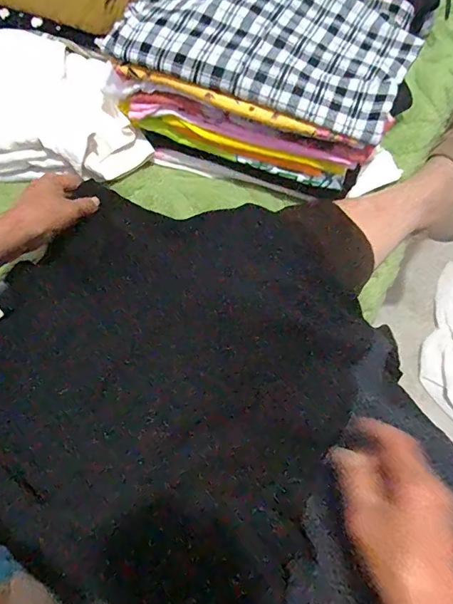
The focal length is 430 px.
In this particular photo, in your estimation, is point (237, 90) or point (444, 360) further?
point (444, 360)

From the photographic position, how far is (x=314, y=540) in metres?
0.333

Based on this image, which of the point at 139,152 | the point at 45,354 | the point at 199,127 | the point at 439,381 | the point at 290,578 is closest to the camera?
the point at 290,578

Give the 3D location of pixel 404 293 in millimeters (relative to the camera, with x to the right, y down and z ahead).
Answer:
(389, -19, 966)

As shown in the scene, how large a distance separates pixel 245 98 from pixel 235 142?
70 mm

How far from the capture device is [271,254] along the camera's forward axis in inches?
19.58

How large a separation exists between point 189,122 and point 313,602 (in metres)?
0.464

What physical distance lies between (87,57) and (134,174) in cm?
17.6

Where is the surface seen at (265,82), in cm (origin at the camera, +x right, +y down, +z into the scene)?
(3.8, -21.5, 42.1)

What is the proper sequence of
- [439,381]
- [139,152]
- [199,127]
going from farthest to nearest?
[439,381] → [139,152] → [199,127]

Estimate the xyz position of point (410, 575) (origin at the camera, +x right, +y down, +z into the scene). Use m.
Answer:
(0.106, 0.158, 0.260)

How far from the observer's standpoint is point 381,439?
335 millimetres

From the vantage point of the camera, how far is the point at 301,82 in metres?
0.422

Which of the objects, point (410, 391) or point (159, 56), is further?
point (410, 391)

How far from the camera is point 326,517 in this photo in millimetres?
339

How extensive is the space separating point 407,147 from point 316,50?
0.702ft

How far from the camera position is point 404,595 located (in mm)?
256

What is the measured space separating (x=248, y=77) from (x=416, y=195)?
26.3cm

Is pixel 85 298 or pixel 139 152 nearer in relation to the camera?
pixel 85 298

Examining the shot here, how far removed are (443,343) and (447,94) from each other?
49.8cm

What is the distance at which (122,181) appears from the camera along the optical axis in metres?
0.547

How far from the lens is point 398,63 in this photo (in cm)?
45.7

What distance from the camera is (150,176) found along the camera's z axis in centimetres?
55.6
